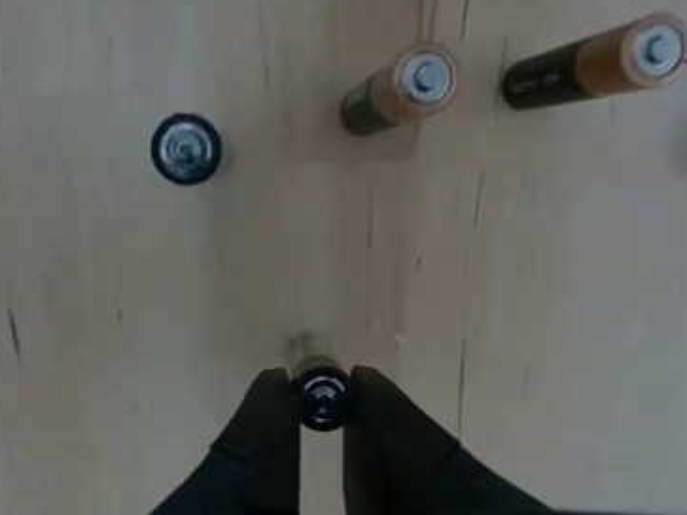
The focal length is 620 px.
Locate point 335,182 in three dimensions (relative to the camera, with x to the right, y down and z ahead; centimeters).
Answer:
(-0.2, -1.6, 13.1)

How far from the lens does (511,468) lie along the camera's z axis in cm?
14.7

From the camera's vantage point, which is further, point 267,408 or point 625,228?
point 625,228

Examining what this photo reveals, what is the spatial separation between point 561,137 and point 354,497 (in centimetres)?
8.9

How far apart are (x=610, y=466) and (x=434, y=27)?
0.348 ft

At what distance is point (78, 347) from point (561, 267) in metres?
0.106

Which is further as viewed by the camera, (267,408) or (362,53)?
(362,53)

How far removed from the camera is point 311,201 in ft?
0.430

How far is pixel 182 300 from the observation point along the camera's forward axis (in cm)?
12.9

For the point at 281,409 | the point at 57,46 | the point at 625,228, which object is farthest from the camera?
the point at 625,228

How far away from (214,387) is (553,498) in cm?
8.4

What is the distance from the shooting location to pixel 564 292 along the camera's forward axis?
0.468ft

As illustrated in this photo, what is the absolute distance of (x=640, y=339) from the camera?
0.147 m

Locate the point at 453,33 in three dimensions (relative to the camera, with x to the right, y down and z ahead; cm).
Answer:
(2.1, -4.5, 13.1)

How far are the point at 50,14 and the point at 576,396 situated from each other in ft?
0.457

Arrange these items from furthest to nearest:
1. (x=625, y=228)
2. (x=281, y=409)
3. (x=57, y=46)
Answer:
(x=625, y=228)
(x=57, y=46)
(x=281, y=409)

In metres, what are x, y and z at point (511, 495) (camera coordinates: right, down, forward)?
(0.017, 0.025, 0.066)

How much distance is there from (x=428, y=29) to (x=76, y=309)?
3.68 inches

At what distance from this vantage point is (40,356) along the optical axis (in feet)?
0.413

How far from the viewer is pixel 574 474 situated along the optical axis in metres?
0.149

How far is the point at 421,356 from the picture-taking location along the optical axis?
0.458 ft

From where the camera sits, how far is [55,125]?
0.395 ft

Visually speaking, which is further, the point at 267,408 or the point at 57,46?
the point at 57,46
